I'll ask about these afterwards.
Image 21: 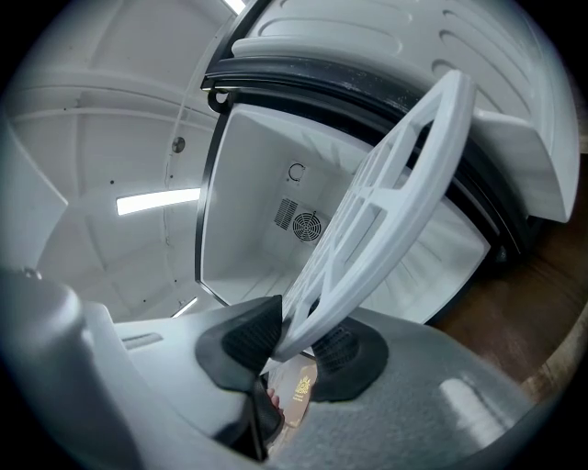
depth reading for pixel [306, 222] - 37.6 centimeters
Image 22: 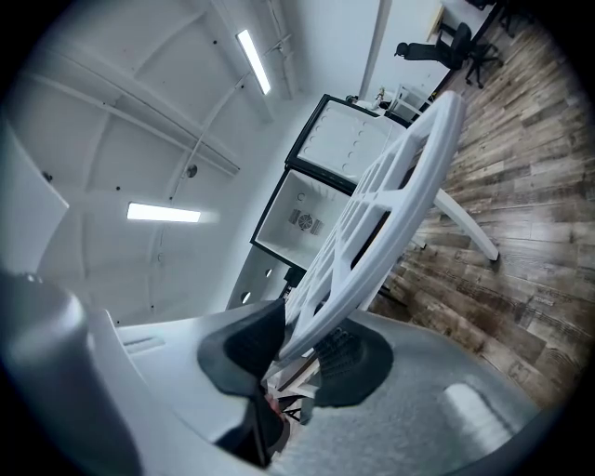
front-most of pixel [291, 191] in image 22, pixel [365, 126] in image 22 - Pixel [365, 126] in image 22
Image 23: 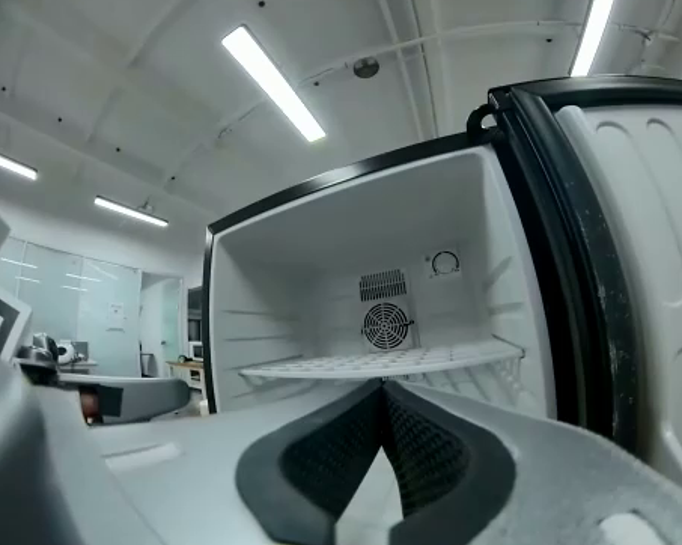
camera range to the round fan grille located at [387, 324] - 38.3 centimeters
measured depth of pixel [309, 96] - 191.1 centimeters
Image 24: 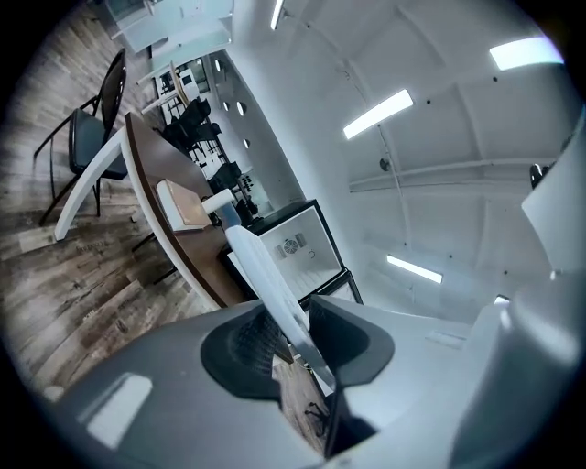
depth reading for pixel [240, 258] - 7.1 centimeters
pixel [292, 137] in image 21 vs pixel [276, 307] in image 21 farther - Pixel [292, 137] in image 21
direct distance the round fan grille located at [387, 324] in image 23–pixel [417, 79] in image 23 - 240.4 centimeters
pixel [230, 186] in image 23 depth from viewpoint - 287.3 centimeters
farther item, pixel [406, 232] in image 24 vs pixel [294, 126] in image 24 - Pixel [294, 126] in image 24
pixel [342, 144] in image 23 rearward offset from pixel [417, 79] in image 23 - 80.6 centimeters
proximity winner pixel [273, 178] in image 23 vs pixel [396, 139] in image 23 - Pixel [396, 139] in image 23
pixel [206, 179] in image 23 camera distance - 270.3 centimeters
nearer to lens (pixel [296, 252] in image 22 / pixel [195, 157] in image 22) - Pixel [296, 252] in image 22
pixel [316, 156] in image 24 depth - 290.3 centimeters
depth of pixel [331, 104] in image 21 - 8.9 centimeters
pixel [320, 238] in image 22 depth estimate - 80.0 centimeters
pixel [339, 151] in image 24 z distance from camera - 270.7 centimeters
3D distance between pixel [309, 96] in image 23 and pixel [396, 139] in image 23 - 109.7 centimeters
